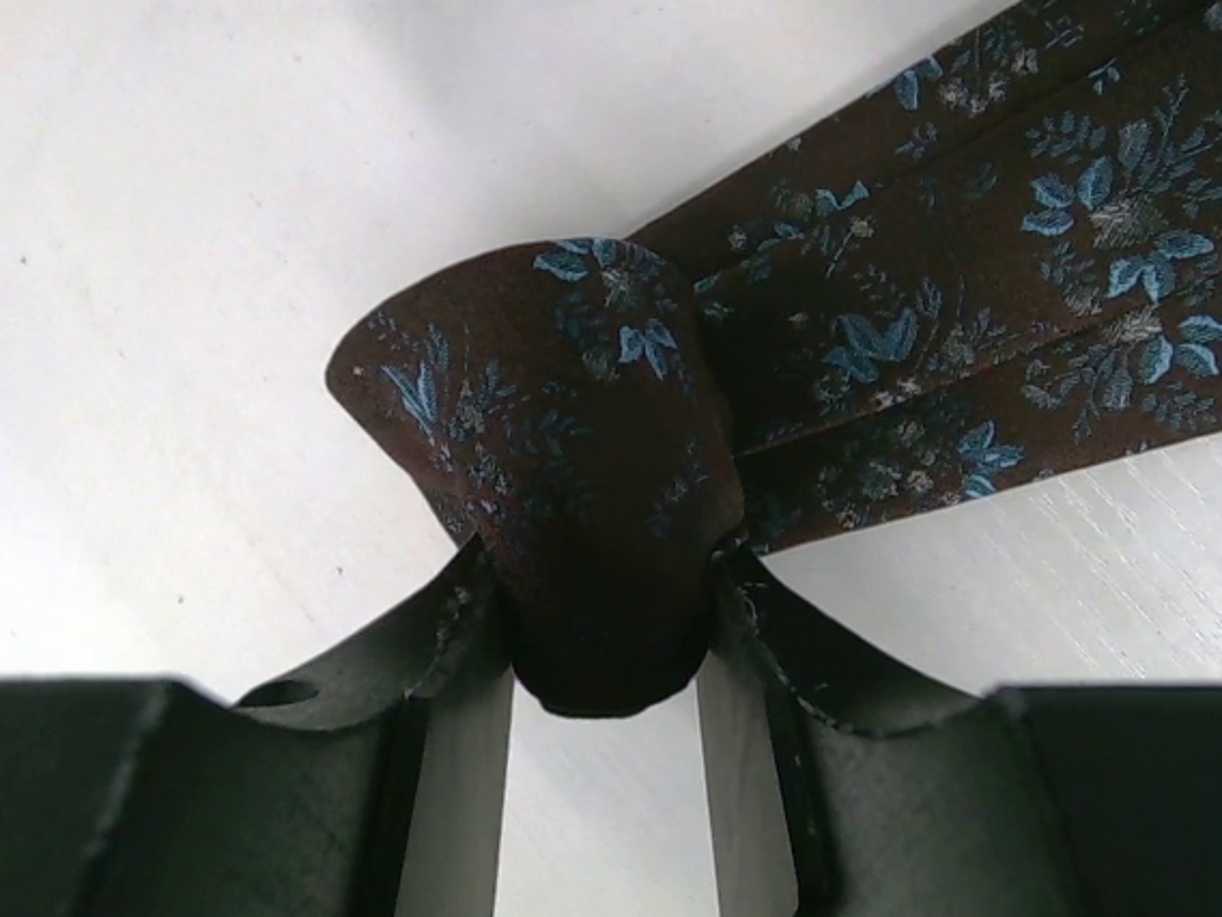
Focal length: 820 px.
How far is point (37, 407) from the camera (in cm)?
25.9
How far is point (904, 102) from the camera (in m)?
0.129
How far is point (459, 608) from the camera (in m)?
0.098
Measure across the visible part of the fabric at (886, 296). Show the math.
Actual size ≈ 6.8 cm
Endpoints: (805, 132), (986, 496)
Apparent size = √((986 - 805)² + (496 - 132)²) = 407 px
